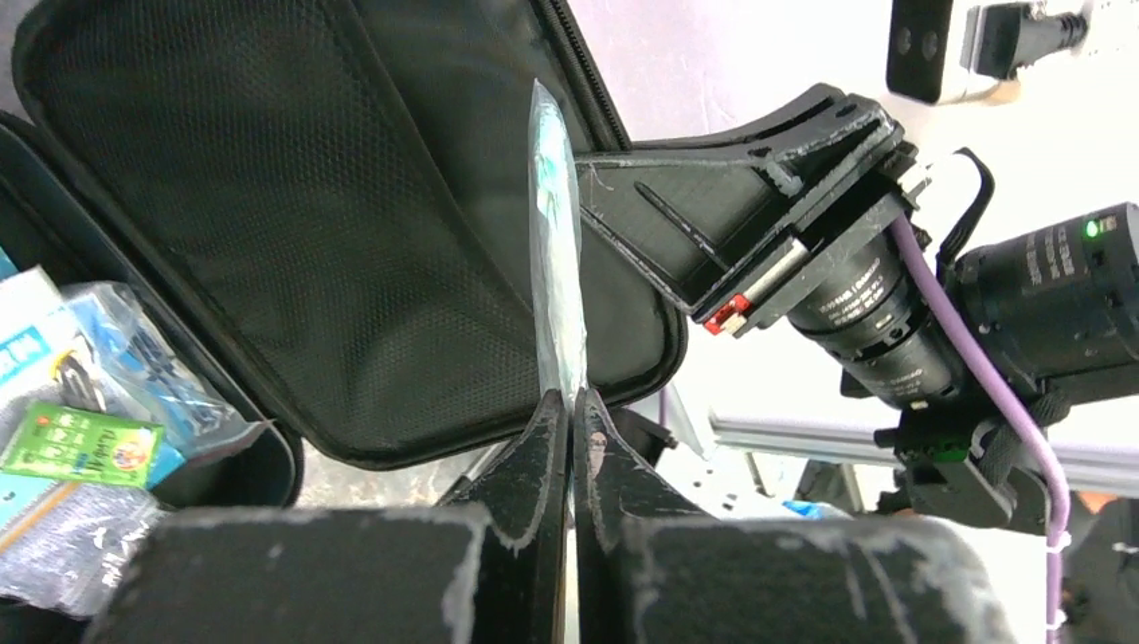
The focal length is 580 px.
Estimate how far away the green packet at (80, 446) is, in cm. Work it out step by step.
Actual size ≈ 3.3 cm
Edges: (74, 480), (87, 413)
Size in the image = √((87 − 74)² + (480 − 413)²) = 68 px
Depth = focal length × actual size ÷ size in the image = 580 × 3.3 ÷ 68 = 28.1 cm
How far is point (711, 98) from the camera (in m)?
0.60
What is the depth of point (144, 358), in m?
0.31
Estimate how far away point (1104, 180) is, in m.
0.49
